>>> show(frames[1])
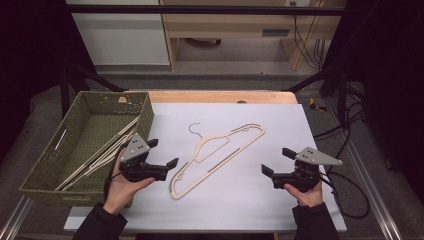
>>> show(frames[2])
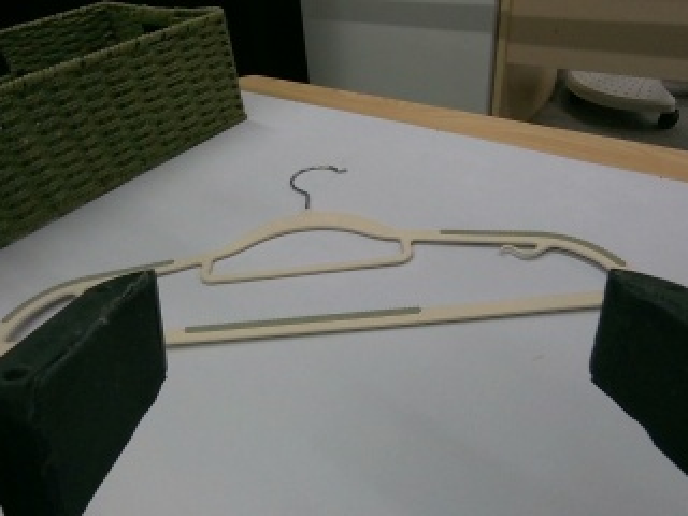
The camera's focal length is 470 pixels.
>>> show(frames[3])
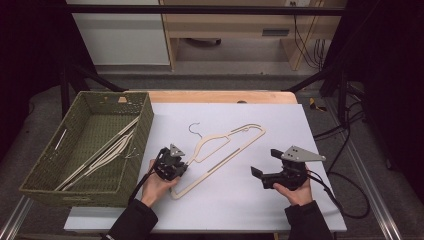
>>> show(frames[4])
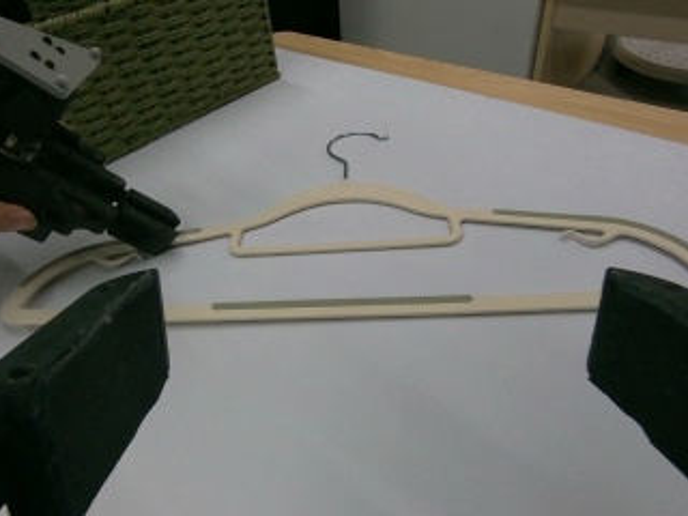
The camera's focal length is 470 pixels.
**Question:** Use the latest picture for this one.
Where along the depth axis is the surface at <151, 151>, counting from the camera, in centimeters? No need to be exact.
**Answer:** around 43 cm

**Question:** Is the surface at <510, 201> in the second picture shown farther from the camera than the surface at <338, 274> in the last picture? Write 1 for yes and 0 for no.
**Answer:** 1

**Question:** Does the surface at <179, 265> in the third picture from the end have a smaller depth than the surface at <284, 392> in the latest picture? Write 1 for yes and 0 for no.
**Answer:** 0

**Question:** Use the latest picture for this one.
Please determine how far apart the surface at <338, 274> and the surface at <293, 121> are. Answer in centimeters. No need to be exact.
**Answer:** around 21 cm

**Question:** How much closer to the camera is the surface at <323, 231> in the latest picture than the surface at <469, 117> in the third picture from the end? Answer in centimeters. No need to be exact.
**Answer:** 22 cm

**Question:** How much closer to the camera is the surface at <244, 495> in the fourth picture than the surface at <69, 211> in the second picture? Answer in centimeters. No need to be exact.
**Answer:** 24 cm

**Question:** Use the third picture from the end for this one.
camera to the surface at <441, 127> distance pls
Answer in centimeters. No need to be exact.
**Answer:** around 53 cm

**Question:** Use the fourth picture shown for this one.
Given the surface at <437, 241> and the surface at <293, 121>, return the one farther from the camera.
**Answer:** the surface at <293, 121>

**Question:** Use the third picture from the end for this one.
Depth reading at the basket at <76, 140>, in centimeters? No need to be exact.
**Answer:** around 42 cm

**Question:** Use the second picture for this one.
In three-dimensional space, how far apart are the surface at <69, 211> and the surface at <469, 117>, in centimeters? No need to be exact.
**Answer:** around 43 cm

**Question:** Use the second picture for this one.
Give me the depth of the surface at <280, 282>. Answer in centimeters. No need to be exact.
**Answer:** around 32 cm

